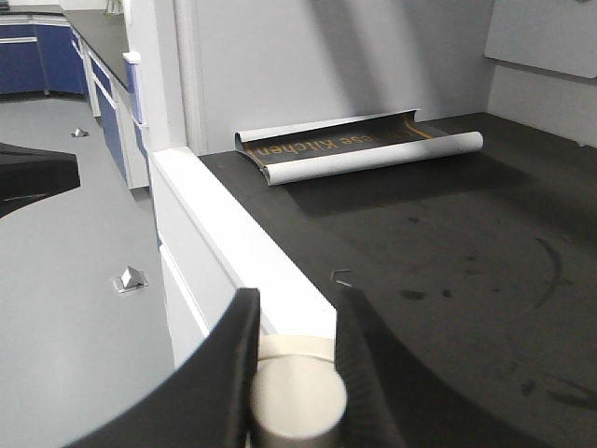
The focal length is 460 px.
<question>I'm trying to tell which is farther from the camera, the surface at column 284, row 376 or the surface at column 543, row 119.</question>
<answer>surface at column 543, row 119</answer>
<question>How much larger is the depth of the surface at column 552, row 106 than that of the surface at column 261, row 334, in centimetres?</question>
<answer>53.4</answer>
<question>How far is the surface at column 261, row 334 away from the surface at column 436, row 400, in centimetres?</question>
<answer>38.8</answer>
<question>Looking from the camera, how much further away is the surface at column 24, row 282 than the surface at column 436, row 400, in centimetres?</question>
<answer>179.7</answer>
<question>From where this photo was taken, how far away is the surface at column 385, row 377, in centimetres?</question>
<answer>8.0</answer>
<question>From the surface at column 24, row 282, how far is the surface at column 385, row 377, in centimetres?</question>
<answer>212.8</answer>
